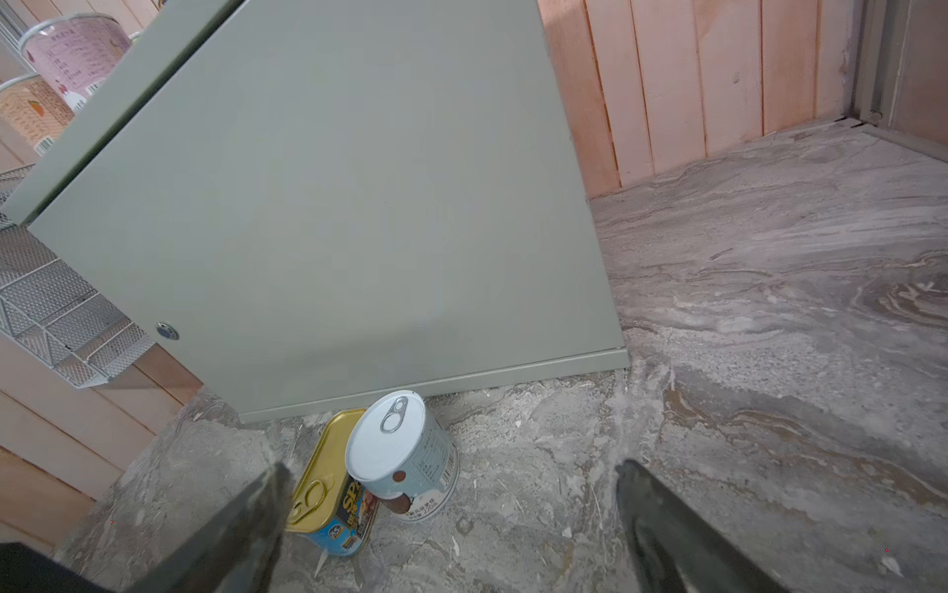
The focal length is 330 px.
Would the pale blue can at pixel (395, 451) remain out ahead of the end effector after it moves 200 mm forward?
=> no
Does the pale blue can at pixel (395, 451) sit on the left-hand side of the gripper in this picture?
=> yes
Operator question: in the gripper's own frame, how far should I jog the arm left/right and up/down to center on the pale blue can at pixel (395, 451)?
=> left: 39 mm / down: 126 mm
